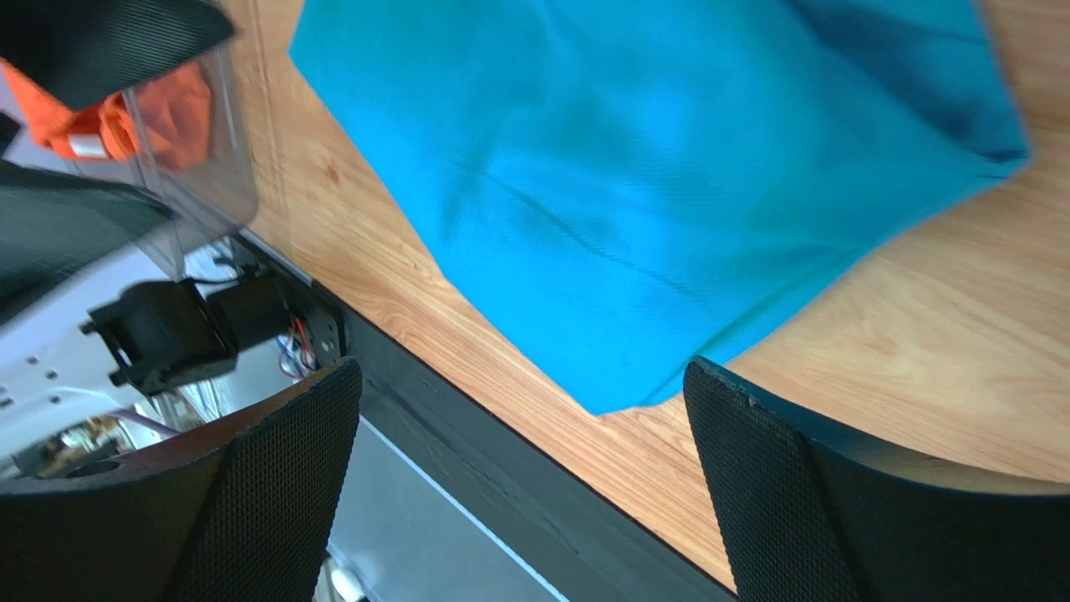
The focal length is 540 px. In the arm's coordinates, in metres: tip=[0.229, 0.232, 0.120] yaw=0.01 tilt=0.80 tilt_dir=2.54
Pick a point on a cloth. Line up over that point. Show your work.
Cloth: at (648, 157)
Spot straight below the gripper: (671, 267)
Offset right in the image ~ -0.011 m
Offset up in the image ~ 0.042 m
Image right, in the arm's axes = (cos(yaw), sin(yaw)) = (cos(0.01), sin(0.01)) = (1.000, 0.010)
Image up, in the arm's axes = (-sin(yaw), cos(yaw)) = (-0.010, 1.000)
Move = offset right * image right + offset up * image up = -0.011 * (1.000, 0.010) + 0.042 * (-0.010, 1.000) = (-0.011, 0.042) m
Target = tip + move = (0.229, 0.232) + (-0.011, 0.042) = (0.218, 0.274) m
Distance to move = sqrt((-0.011)**2 + 0.042**2) = 0.043 m
Lined up to begin with (within 0.02 m)? 0.043 >= 0.02, so no
